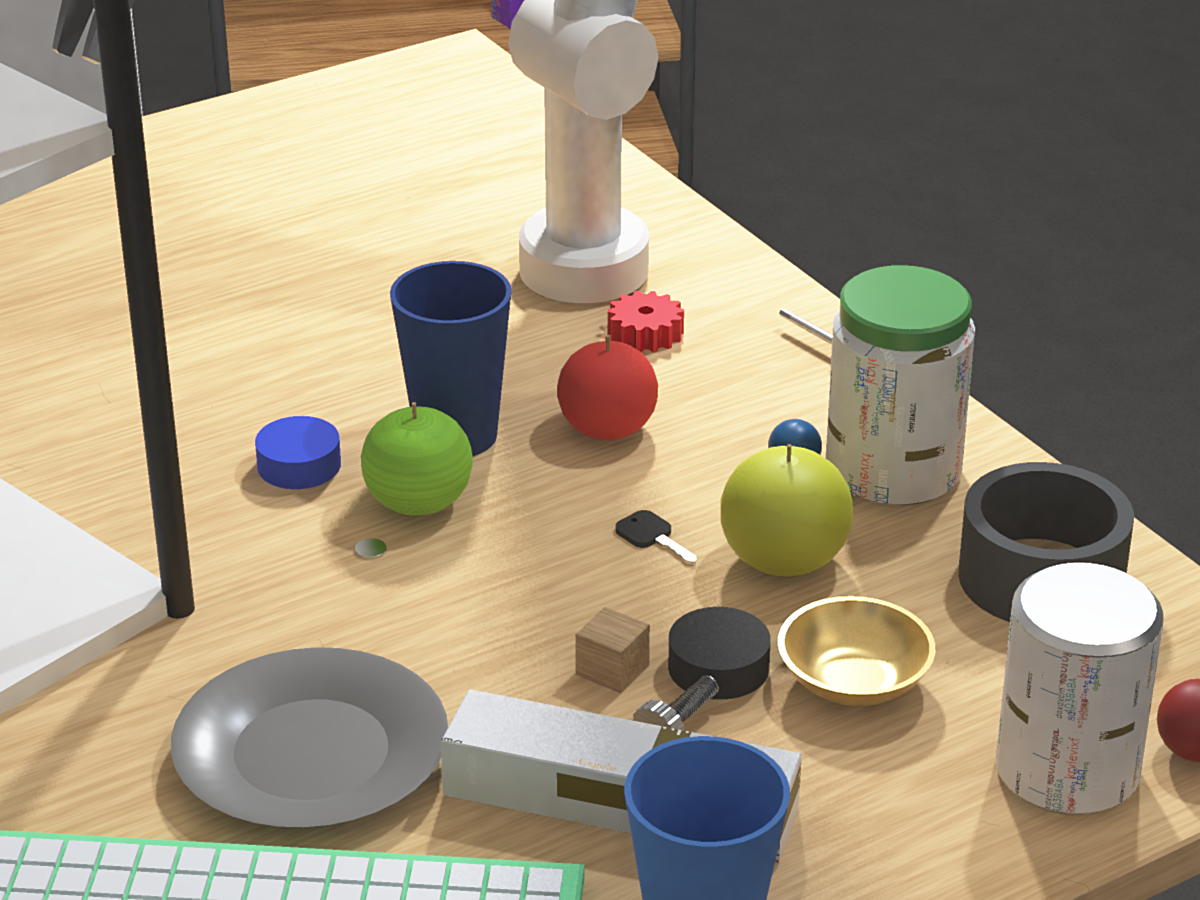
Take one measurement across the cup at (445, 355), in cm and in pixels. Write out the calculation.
Actual size ~ 6.2 cm
Edge pixels: (400, 351), (503, 361)
Apparent size = sqrt((503 - 400)**2 + (361 - 351)**2) = 103 px
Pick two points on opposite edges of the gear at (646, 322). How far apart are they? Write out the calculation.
Actual size ~ 4.9 cm
Edge pixels: (607, 322), (683, 322)
Apparent size = 683 - 607 = 76 px
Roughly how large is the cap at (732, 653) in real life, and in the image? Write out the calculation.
Actual size ~ 5.4 cm
Edge pixels: (668, 653), (769, 653)
Apparent size = 769 - 668 = 101 px
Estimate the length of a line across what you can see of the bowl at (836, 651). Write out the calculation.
Actual size ~ 8.2 cm
Edge pixels: (780, 651), (934, 651)
Apparent size = 934 - 780 = 154 px
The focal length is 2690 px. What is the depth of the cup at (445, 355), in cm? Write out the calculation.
Distance = focal length * actual size / apparent size = 2690 * 6.2 / 103 = 161.9 cm
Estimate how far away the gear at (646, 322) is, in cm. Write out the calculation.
Distance = focal length * actual size / apparent size = 2690 * 4.9 / 76 = 173.4 cm
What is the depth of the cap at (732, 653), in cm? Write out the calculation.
Distance = focal length * actual size / apparent size = 2690 * 5.4 / 101 = 143.8 cm
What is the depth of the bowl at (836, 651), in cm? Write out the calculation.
Distance = focal length * actual size / apparent size = 2690 * 8.2 / 154 = 143.2 cm
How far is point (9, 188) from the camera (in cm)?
129.3
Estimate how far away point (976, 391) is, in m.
3.04
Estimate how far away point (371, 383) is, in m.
1.70
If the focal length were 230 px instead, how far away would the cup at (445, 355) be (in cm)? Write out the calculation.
Distance = focal length * actual size / apparent size = 230 * 6.2 / 103 = 13.8 cm
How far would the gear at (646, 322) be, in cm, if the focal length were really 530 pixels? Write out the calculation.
Distance = focal length * actual size / apparent size = 530 * 4.9 / 76 = 34.2 cm
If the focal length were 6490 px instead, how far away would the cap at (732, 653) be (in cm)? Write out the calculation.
Distance = focal length * actual size / apparent size = 6490 * 5.4 / 101 = 347.0 cm
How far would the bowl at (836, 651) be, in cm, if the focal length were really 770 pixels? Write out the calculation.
Distance = focal length * actual size / apparent size = 770 * 8.2 / 154 = 41.0 cm
